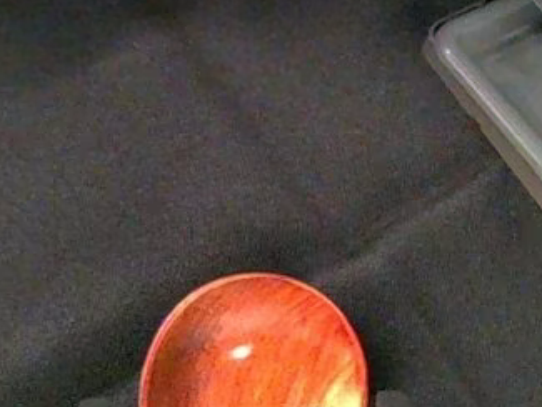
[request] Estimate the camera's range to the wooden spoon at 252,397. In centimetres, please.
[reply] 18.9 centimetres
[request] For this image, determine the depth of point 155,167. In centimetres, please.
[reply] 22.5 centimetres
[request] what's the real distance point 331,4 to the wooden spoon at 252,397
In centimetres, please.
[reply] 15.7 centimetres
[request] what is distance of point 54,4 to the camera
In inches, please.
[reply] 9.7 inches
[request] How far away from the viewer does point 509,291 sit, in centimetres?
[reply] 22.5 centimetres
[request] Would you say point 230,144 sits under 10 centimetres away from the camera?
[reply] No
